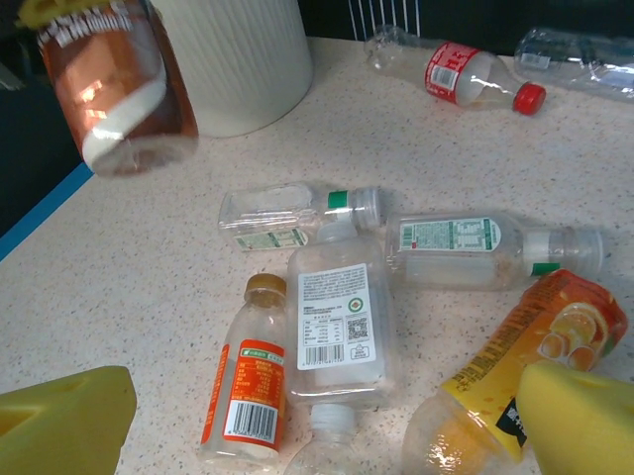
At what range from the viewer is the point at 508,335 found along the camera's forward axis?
10.26 inches

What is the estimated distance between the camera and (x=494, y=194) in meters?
0.388

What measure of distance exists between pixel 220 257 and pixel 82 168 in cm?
38.0

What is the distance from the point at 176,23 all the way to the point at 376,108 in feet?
0.844

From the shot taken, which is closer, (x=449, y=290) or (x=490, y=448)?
(x=490, y=448)

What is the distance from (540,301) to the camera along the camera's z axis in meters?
0.264

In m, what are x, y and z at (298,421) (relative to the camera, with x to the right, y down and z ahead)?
(-0.016, 0.149, 0.320)

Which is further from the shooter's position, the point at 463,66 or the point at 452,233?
the point at 463,66

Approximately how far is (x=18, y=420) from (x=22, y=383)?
1.516 feet

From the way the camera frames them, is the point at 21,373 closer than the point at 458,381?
No

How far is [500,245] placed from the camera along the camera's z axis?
295mm

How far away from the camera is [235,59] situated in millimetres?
460

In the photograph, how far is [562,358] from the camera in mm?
240

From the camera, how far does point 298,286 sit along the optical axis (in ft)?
1.079

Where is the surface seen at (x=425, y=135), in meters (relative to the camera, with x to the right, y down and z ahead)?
(0.127, -0.127, 0.461)

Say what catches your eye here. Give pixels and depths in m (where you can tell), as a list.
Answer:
- green-label bottle [475,246]: 0.298 m
- green-band bottle [298,212]
- juice bottle [515,367]
- orange-label bottle [249,391]: 0.284 m
- white-label bottle [332,328]: 0.303 m

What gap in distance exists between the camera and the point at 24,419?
0.224 ft
